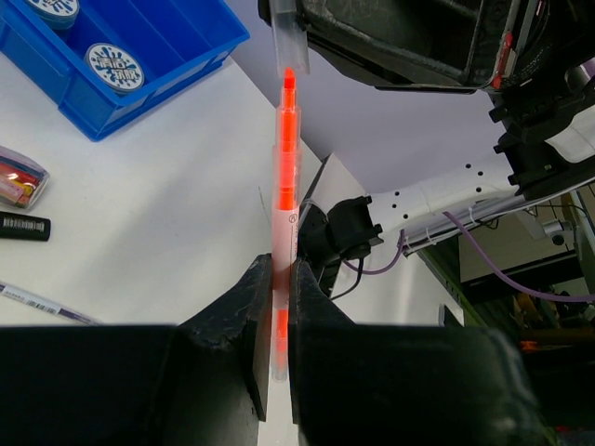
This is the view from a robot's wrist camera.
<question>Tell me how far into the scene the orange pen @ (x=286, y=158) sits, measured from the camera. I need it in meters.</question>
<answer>I'd say 0.119 meters.</answer>
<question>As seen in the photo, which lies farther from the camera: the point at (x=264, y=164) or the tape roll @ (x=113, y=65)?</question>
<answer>The point at (x=264, y=164) is the more distant one.</answer>
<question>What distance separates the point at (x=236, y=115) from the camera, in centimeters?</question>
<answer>Maybe 66.1 centimeters.</answer>
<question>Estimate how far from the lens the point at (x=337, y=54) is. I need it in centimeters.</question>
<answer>I'd say 12.1 centimeters.</answer>
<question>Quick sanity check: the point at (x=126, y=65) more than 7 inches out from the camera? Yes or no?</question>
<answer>yes</answer>
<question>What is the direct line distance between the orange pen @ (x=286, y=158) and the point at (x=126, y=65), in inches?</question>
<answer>Around 15.8 inches, point to point.</answer>
